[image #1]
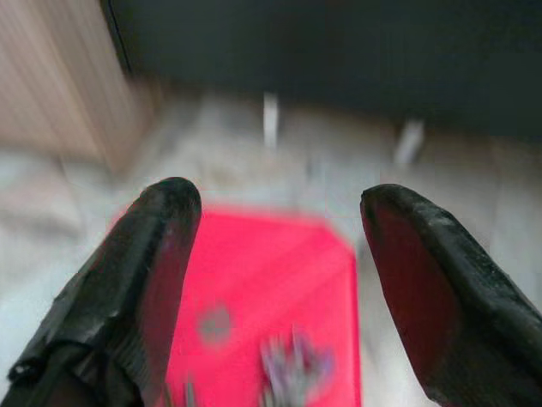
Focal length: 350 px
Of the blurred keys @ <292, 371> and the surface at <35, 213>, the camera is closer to the blurred keys @ <292, 371>.
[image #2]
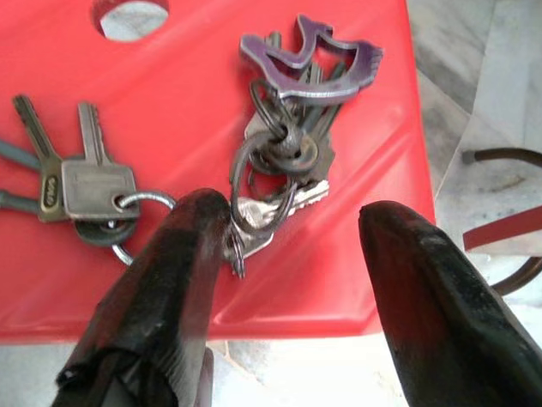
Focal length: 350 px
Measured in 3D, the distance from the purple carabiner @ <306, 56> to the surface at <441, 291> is 4.1 in.
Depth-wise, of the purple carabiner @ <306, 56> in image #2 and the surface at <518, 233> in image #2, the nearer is the purple carabiner @ <306, 56> in image #2.
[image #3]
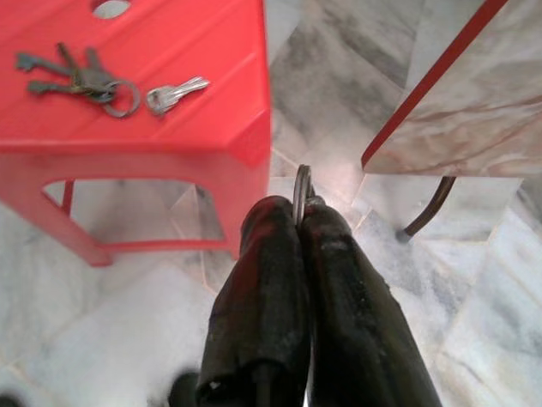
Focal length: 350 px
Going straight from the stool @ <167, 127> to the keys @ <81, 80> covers 2.9 in.
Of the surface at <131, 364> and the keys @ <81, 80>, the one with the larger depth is the surface at <131, 364>.
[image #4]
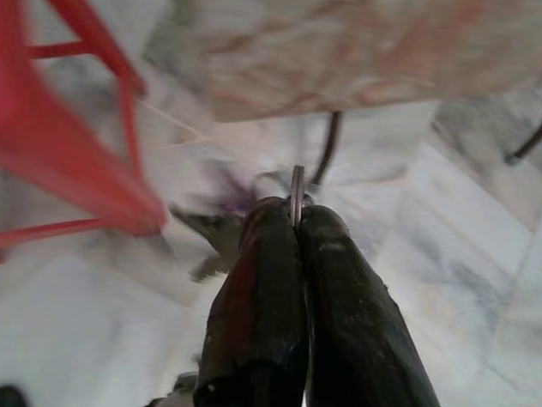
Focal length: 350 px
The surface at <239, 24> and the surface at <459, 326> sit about 28.0 in from each other.
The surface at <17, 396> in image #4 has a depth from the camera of 22.5 in.
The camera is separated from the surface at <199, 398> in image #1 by 10.7 in.
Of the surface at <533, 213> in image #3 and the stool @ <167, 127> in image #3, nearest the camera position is the stool @ <167, 127> in image #3.
